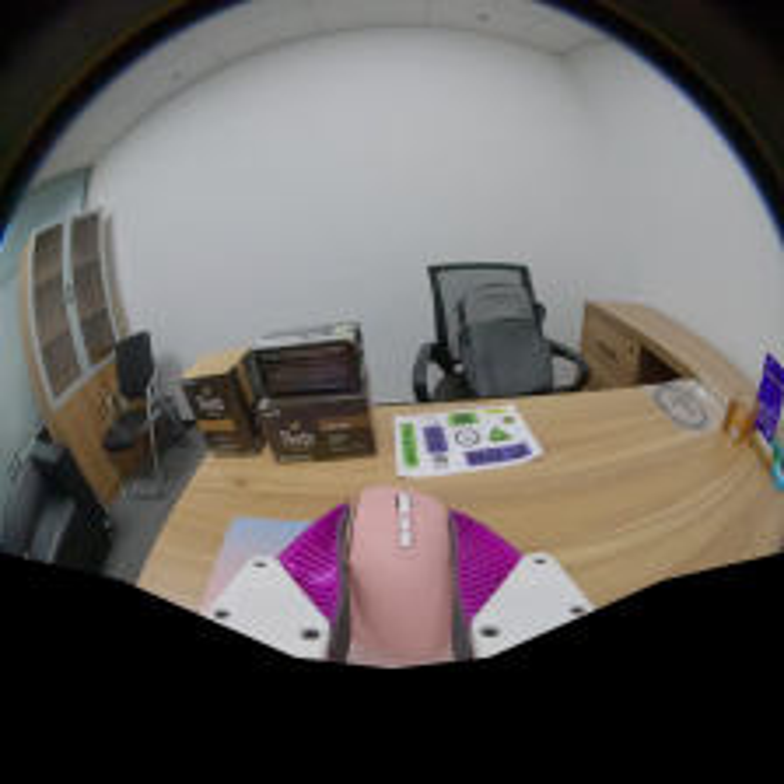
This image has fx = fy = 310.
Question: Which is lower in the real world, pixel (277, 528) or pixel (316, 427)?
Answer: Pixel (277, 528)

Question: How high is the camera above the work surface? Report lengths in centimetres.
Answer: Approx. 28.1 centimeters

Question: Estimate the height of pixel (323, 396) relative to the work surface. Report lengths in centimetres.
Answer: Approx. 10.1 centimeters

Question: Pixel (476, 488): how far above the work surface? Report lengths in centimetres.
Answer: Approx. 0.0 centimeters

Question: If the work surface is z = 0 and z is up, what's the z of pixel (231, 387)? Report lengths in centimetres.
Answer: Approx. 12.5 centimeters

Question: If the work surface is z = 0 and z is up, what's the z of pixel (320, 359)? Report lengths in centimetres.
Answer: Approx. 14.9 centimeters

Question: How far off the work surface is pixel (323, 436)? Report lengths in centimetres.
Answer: Approx. 4.7 centimeters

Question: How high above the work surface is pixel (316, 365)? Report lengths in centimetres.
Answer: Approx. 14.1 centimeters

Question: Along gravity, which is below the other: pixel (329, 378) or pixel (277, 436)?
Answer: Pixel (277, 436)

